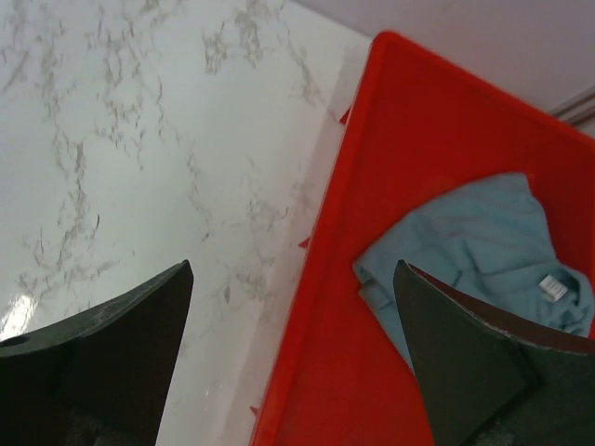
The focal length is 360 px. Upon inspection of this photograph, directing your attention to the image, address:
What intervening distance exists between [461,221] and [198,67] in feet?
1.026

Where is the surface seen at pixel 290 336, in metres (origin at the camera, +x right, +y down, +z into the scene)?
(-0.003, 0.077, 0.247)

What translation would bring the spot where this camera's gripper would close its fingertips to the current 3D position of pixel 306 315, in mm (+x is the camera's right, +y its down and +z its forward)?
(9, 43, 106)

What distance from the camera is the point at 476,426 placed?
0.083 m

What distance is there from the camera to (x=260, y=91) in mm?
383

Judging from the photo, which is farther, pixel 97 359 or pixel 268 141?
pixel 268 141

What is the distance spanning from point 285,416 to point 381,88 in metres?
0.348

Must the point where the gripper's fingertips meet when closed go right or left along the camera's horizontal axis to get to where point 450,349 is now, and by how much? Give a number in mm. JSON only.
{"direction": "right", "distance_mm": 43}

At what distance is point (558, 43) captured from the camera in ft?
1.260

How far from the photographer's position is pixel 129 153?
0.329 meters

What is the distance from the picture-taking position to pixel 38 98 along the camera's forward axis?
12.52 inches

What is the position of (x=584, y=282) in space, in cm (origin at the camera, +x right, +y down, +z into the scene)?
(26.4, 5.4, 32.9)

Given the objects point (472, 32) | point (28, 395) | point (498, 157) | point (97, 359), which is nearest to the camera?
point (28, 395)

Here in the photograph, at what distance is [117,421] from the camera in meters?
0.089

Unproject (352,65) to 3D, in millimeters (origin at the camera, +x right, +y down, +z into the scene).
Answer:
(67, -187, 427)

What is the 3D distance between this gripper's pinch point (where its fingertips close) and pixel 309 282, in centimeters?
11.5

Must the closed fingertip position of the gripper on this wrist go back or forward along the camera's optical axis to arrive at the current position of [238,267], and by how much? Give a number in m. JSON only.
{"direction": "forward", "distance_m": 0.184}

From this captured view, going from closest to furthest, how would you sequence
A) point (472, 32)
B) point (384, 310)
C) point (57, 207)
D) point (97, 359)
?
point (97, 359) → point (57, 207) → point (384, 310) → point (472, 32)

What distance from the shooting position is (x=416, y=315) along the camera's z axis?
124mm

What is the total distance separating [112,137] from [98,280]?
0.128 metres

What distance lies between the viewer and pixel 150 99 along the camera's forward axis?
346 mm

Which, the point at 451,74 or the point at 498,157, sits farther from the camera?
the point at 498,157

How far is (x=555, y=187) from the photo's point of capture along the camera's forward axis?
420mm

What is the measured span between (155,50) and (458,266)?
36.9 centimetres

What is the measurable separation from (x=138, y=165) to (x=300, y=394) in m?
0.252

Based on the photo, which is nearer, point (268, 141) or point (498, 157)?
point (268, 141)

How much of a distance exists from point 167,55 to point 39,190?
0.177 metres
